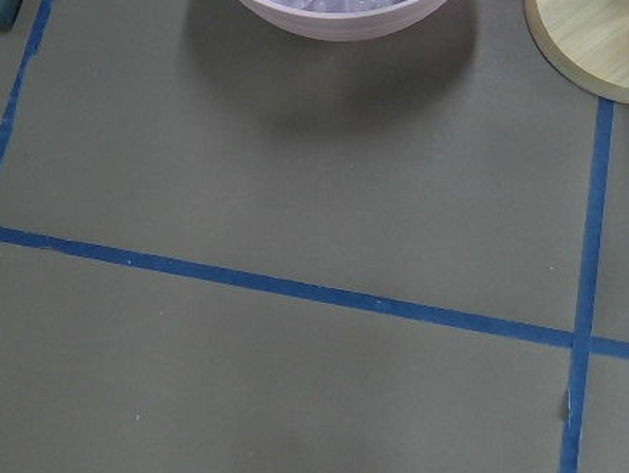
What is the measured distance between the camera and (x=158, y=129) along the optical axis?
1.466ft

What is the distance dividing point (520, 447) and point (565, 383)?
4.6 centimetres

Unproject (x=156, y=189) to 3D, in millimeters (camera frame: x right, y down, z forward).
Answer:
(-105, -31, 439)

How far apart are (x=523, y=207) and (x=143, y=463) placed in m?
0.28

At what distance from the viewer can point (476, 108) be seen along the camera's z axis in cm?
43.1

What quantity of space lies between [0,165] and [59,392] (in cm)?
15.9

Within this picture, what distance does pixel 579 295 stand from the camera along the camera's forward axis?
1.326 ft

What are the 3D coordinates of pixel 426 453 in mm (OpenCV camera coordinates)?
(65, 127, 395)

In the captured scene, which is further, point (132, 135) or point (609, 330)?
point (132, 135)

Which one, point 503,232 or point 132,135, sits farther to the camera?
point 132,135

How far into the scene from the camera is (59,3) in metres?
0.47

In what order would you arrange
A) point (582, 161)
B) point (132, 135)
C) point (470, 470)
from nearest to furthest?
point (470, 470) < point (582, 161) < point (132, 135)

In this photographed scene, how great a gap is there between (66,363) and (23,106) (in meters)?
0.18

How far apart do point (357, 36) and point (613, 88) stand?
0.551 feet

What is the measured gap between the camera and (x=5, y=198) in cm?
44.7

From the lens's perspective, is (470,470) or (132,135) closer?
(470,470)

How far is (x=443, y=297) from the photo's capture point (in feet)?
1.35

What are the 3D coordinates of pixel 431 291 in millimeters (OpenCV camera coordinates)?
(73, 34, 412)

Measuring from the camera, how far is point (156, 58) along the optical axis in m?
0.46

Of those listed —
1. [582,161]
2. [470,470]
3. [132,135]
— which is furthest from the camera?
[132,135]

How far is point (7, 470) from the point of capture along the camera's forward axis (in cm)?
41.3

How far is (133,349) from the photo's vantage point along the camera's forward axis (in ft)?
1.38

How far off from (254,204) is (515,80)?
19.0 centimetres
